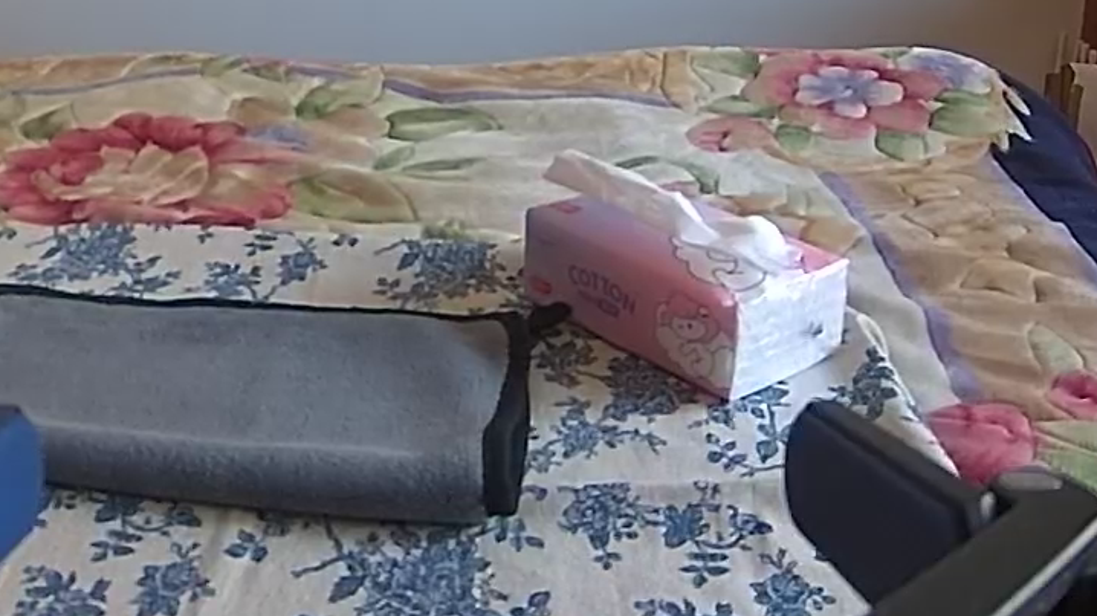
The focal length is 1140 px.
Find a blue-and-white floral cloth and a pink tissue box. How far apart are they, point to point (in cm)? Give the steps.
Blue-and-white floral cloth: at (645, 583), depth ~ 38.3 cm
Pink tissue box: at (731, 327), depth ~ 49.7 cm
Offset in the image plane ~ 9.6 cm
Depth offset = 49.7 - 38.3 = 11.4 cm
Distance = sqrt(offset in the image plane**2 + depth offset**2) = sqrt(9.6**2 + 11.4**2) = 14.9 cm
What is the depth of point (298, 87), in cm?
106.3
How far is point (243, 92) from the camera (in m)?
1.051
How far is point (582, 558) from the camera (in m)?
0.400
